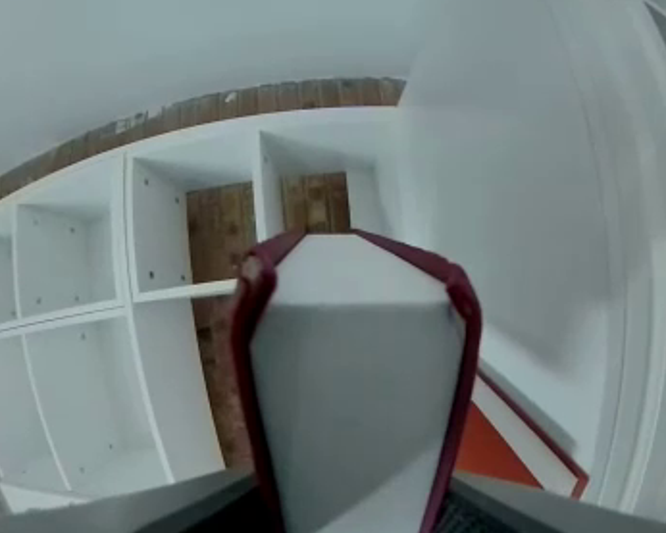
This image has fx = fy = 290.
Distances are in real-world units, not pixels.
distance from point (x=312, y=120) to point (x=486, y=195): 35cm
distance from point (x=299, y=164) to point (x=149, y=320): 45cm
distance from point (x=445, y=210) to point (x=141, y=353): 53cm
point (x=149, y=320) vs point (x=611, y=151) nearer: Point (x=611, y=151)
